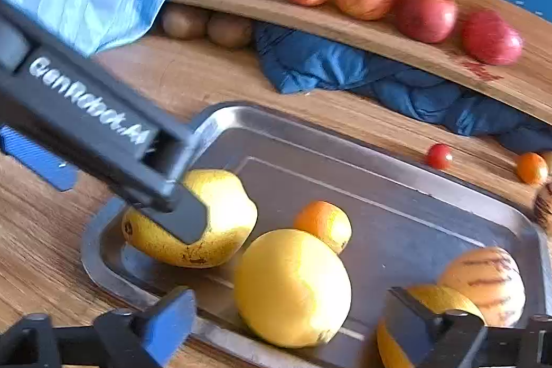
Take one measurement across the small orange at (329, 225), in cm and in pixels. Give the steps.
Physical span ≈ 3.4 cm
Opposite edges: (302, 208), (350, 238)
Span in pixels = √((350 - 302)² + (238 - 208)²) = 57 px
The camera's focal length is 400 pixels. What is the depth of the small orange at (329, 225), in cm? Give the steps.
Distance = focal length × physical span / span in pixels = 400 × 3.4 / 57 = 23.9 cm
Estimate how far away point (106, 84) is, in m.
0.083
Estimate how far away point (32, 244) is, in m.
0.215
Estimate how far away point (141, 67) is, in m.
0.382
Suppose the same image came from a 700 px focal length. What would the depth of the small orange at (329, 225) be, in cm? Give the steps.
Distance = focal length × physical span / span in pixels = 700 × 3.4 / 57 = 41.8 cm
